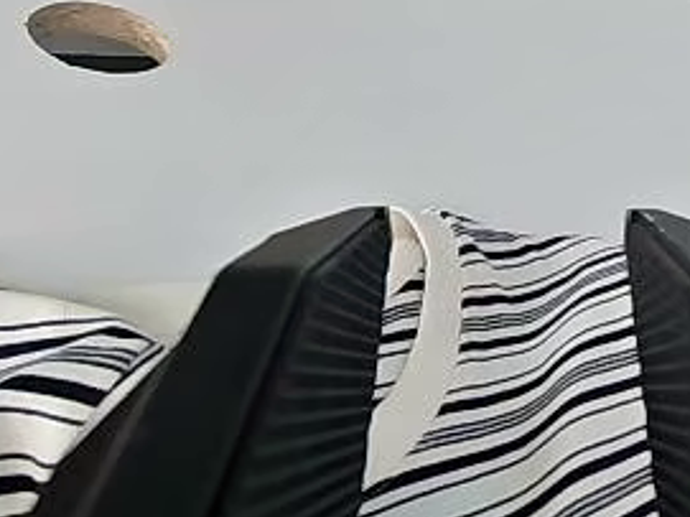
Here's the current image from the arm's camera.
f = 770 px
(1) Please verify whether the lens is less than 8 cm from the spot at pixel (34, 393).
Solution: No
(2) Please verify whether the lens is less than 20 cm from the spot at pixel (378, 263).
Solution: Yes
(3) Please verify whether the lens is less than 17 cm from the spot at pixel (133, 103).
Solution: No
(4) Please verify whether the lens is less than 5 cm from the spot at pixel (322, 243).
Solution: No
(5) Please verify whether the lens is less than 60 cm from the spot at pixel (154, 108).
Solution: Yes
